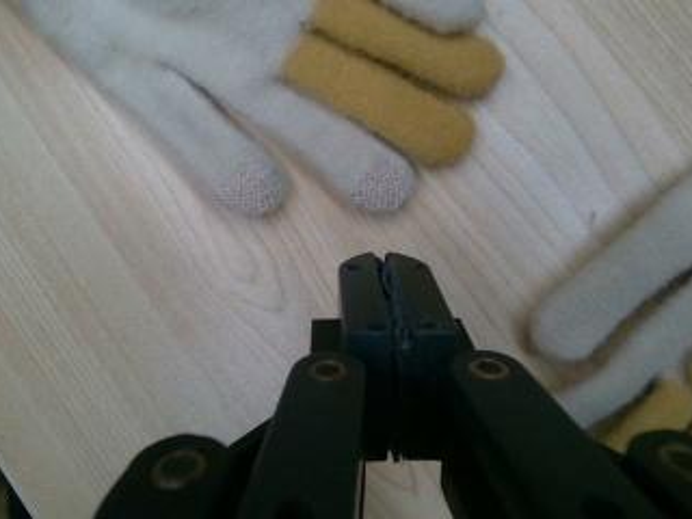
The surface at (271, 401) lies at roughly 162 millimetres from the camera.
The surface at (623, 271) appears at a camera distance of 156 millimetres.
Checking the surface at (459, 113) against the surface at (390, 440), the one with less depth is the surface at (390, 440).
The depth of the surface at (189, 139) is 165 millimetres.
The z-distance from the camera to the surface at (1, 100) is 171 millimetres.
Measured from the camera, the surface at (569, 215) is 158 millimetres away.
